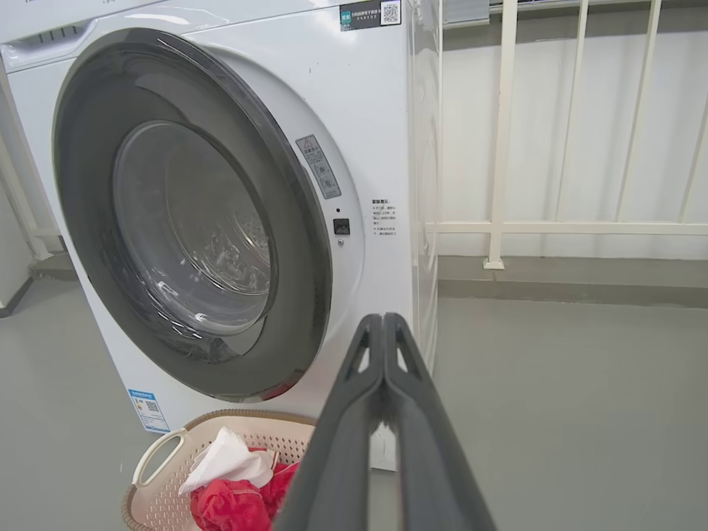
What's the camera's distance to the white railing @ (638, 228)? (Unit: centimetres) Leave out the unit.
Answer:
119.7
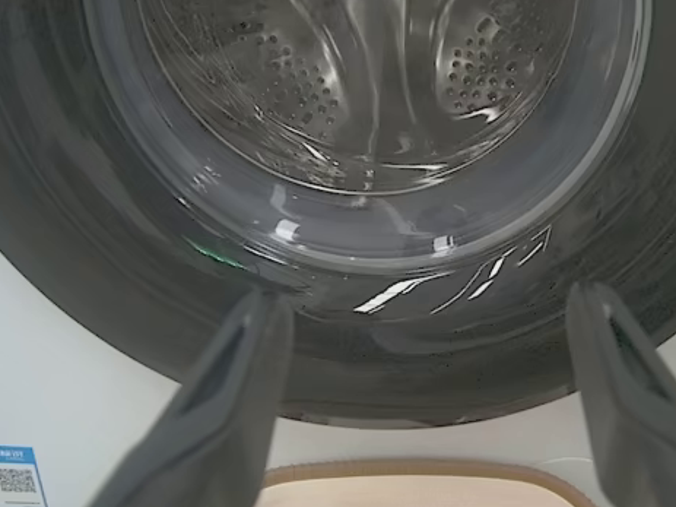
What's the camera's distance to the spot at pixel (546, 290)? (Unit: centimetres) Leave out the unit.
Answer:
44.2
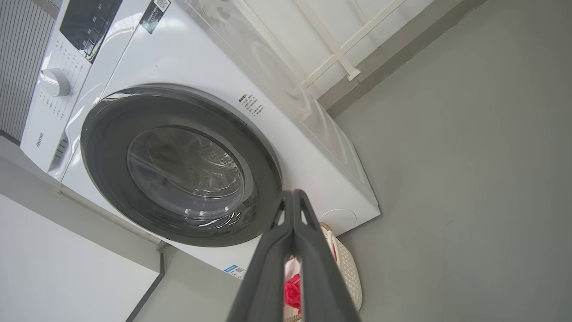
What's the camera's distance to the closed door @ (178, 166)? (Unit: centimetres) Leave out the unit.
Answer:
58.3
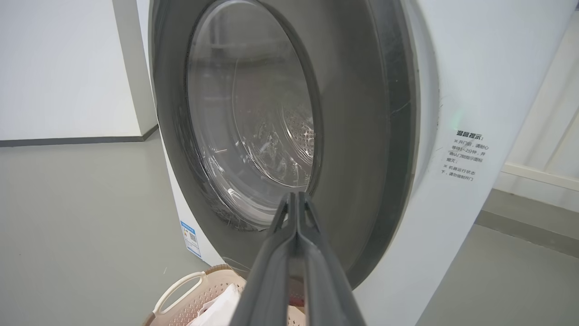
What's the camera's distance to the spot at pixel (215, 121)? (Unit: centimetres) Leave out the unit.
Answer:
41.5
